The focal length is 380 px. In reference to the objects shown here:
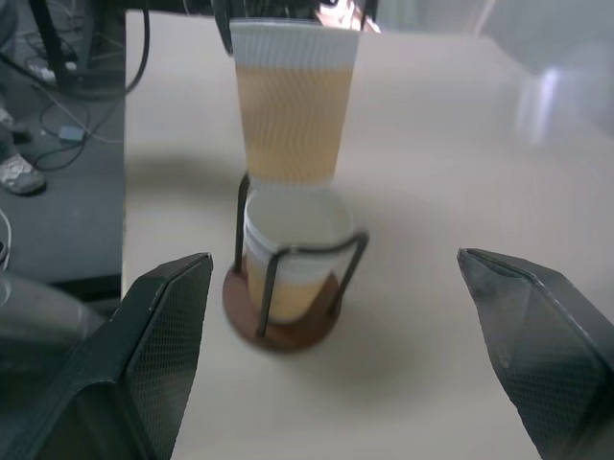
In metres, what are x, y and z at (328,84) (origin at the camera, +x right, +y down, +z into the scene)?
(0.014, -0.075, 0.196)

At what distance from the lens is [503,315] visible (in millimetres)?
81

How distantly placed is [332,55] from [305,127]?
40 millimetres

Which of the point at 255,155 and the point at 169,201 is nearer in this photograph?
the point at 255,155

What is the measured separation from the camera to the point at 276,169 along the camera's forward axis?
22.3cm

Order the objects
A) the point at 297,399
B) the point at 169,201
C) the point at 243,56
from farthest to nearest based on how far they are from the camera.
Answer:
1. the point at 169,201
2. the point at 297,399
3. the point at 243,56

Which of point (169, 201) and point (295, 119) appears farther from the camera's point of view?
point (169, 201)

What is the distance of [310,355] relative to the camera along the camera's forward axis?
312 millimetres

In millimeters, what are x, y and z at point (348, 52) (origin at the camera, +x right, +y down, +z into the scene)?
(24, -90, 190)

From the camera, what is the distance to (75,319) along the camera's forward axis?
473 millimetres

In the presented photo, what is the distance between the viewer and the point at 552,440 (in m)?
0.067

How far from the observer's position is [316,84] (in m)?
0.193

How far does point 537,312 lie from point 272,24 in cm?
16.5

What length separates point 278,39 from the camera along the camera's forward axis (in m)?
0.178

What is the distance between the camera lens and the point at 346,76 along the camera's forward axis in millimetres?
199

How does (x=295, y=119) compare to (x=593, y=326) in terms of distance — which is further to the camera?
(x=295, y=119)

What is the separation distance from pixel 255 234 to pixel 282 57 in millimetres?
105

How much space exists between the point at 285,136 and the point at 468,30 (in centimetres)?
107.9

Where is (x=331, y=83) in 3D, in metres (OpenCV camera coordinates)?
(0.015, -0.076, 0.196)

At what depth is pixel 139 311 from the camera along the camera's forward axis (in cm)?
6.7

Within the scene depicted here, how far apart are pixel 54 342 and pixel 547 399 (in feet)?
1.690

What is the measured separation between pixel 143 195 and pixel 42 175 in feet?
4.049

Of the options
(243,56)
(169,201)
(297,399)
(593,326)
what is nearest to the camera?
(593,326)
